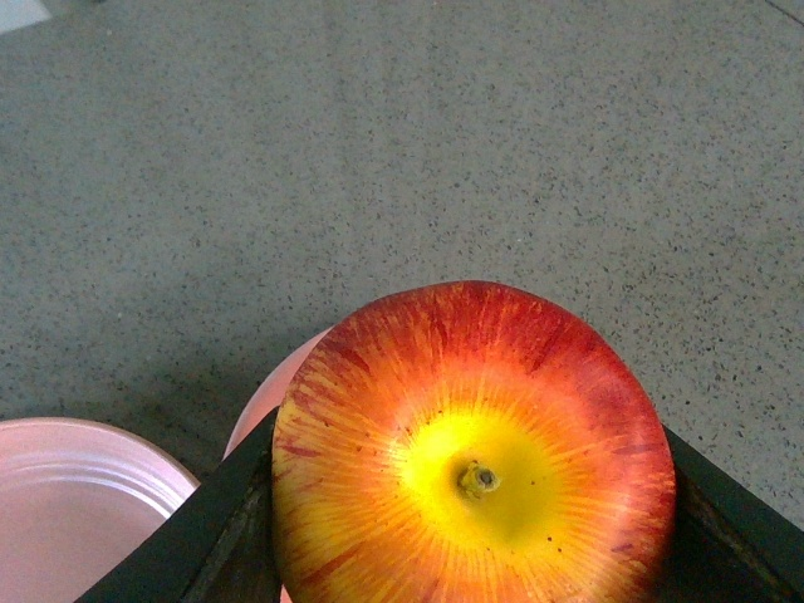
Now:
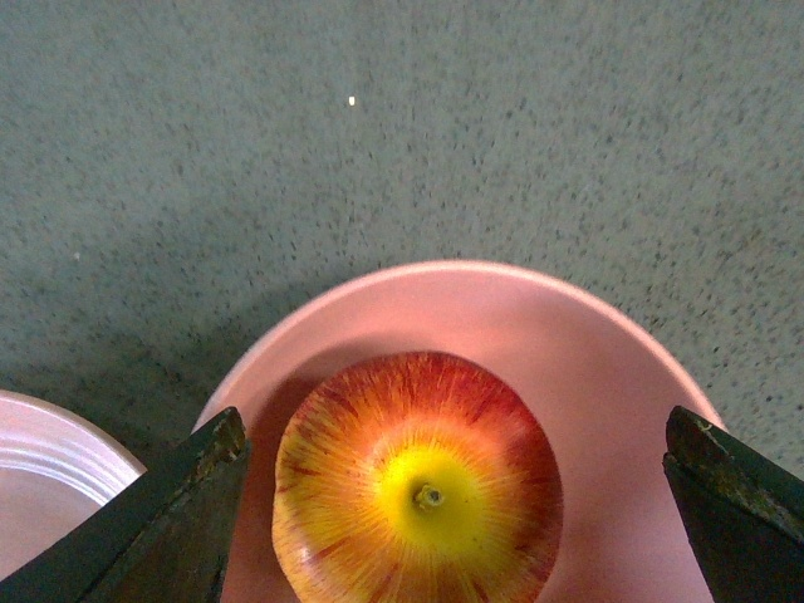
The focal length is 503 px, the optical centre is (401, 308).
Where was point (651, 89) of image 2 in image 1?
[569, 158]
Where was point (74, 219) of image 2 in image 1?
[116, 286]
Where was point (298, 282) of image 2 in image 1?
[294, 326]
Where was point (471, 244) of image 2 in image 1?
hidden
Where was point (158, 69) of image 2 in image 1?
[176, 162]
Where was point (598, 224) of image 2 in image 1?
[529, 268]
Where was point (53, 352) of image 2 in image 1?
[105, 391]
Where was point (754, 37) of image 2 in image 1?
[650, 113]
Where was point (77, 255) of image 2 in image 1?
[120, 315]
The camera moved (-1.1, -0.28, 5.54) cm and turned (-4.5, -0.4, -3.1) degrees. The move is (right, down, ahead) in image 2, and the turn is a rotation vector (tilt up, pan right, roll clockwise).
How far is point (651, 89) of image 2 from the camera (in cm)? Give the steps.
Match in image 1: (569, 158)
Lens distortion: small
Corrected for the turn = (569, 158) rotated by (4.5, 0.4, 3.1) degrees = (587, 123)
Parallax in x = 587 - 651 = -64 px
Pixels from centre = 587 - 401 = 186 px
Depth = (focal length * move right - pixels from centre * move ahead) / parallax = (503 * (-1.1) - 186 * 5.54) / (-64) = (-553.3 - 1030.44) / (-64) = -1583.74 / (-64) = 24.7 cm
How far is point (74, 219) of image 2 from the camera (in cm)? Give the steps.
Match in image 1: (116, 286)
Lens distortion: small
Corrected for the turn = (116, 286) rotated by (4.5, 0.4, 3.1) degrees = (121, 231)
Parallax in x = 121 - 74 = 47 px
Pixels from centre = 121 - 401 = -280 px
Depth = (focal length * move right - pixels from centre * move ahead) / parallax = (503 * (-1.1) - (-280) * 5.54) / 47 = (-553.3 - (-1551.2)) / 47 = 997.9 / 47 = 21.2 cm
